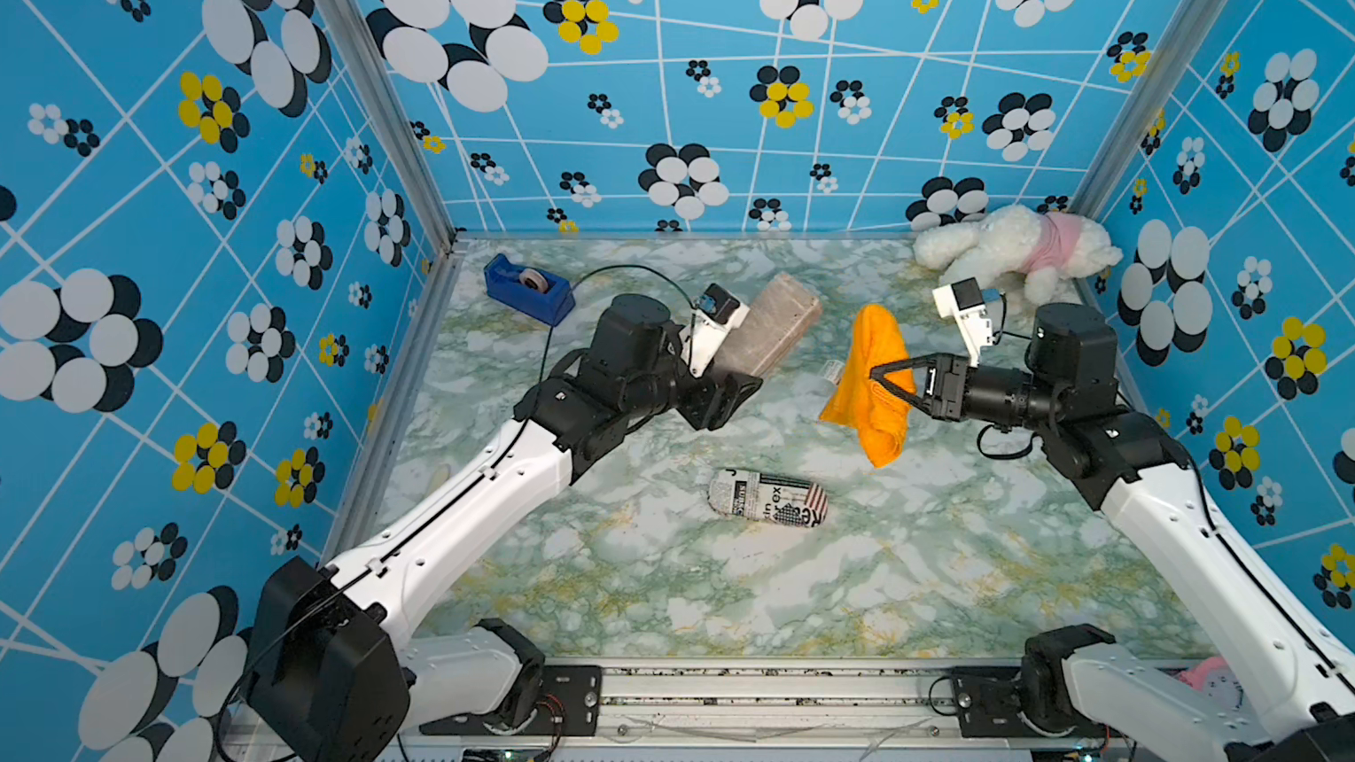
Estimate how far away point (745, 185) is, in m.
1.191
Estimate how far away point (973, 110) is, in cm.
107.3
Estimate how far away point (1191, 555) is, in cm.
47.1
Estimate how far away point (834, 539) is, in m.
0.877
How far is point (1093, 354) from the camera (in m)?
0.562
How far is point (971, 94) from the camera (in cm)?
104.0
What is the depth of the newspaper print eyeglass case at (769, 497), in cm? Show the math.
Endpoints: (711, 486), (827, 508)
Actual size ≈ 15.8 cm
Apparent size = sqrt((827 - 711)^2 + (508 - 486)^2) = 118 px
Focal length ≈ 650 px
Depth = focal length * actual size / apparent size = 650 * 15.8 / 118 = 87.0 cm
